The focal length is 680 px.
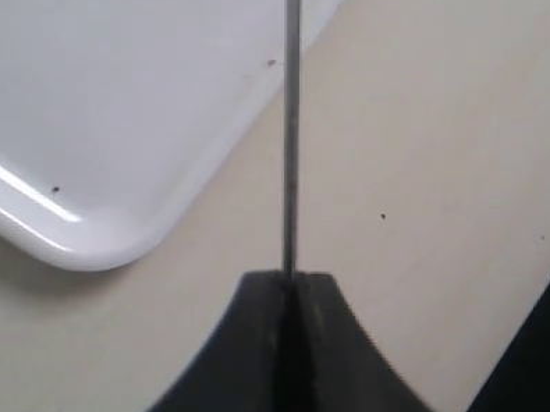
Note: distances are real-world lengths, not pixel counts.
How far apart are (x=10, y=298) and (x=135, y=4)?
0.106m

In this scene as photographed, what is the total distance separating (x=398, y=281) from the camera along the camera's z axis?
0.286 m

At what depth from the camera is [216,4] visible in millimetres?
242

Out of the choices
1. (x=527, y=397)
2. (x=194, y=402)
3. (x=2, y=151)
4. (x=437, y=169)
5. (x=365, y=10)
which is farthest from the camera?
(x=527, y=397)

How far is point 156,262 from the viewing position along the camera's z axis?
0.248 m

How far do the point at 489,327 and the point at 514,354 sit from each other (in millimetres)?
27

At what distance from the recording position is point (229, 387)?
0.082 metres

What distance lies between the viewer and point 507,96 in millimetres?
294

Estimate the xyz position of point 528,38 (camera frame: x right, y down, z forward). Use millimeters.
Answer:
(111, -73, 294)

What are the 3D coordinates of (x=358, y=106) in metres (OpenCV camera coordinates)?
(0.033, -0.039, 0.269)

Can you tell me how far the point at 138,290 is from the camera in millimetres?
247

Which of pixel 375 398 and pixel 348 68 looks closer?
pixel 375 398

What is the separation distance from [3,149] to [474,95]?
186mm

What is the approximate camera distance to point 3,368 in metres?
0.234

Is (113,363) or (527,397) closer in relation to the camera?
(113,363)

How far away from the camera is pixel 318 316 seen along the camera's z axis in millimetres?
100

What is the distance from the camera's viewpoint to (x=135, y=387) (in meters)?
0.251

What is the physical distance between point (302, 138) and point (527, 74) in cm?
11.0

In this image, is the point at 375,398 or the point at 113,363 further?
the point at 113,363

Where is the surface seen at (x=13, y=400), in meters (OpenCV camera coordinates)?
(-0.086, 0.063, 0.237)

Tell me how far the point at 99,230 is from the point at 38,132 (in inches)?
1.51

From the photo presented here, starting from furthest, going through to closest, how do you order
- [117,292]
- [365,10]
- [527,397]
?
1. [527,397]
2. [365,10]
3. [117,292]

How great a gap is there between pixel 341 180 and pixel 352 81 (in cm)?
3.9
